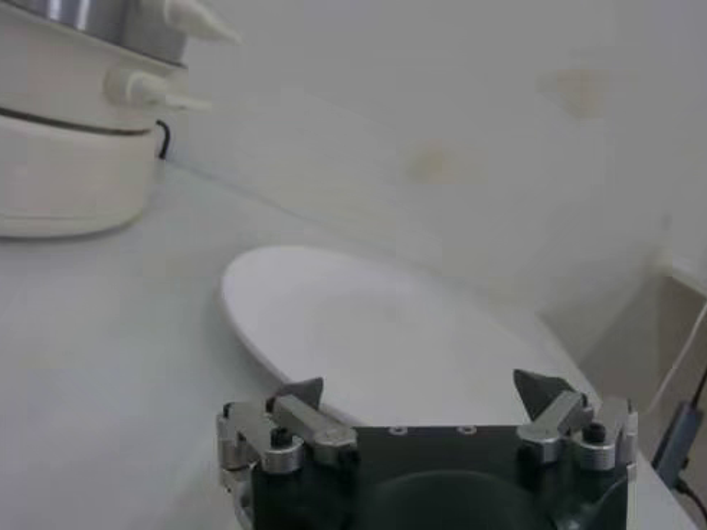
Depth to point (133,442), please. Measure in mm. 229 millimetres
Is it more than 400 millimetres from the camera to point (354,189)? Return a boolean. true
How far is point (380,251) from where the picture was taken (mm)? 713 millimetres
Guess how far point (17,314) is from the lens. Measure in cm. 28.7 centimetres
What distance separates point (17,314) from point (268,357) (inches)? 5.6 inches
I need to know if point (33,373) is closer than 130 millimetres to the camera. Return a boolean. false
